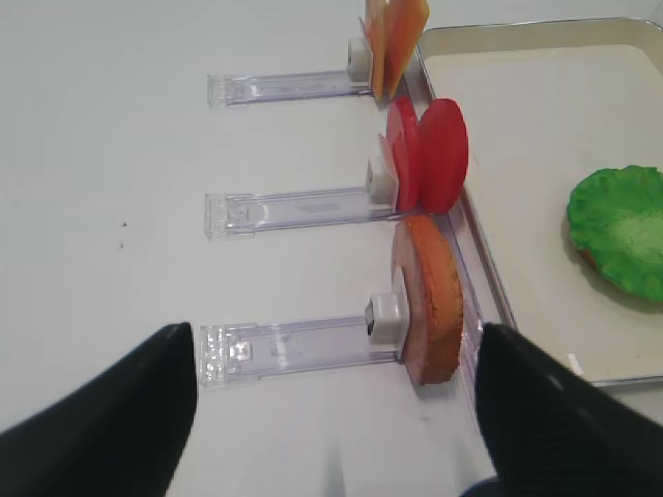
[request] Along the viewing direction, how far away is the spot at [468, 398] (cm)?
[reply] 31.3
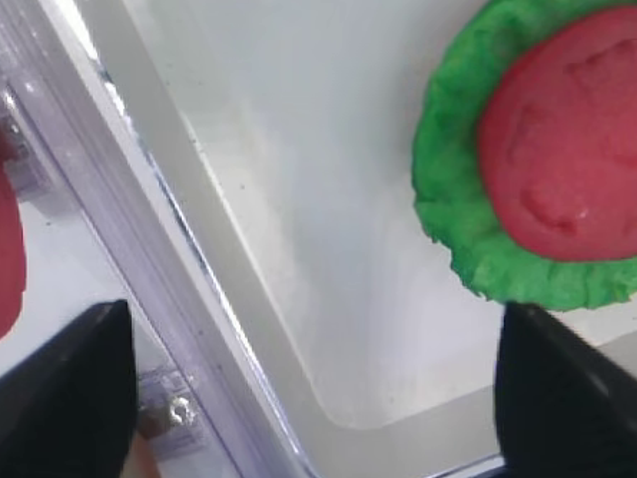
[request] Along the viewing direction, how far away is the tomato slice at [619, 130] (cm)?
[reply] 19.9
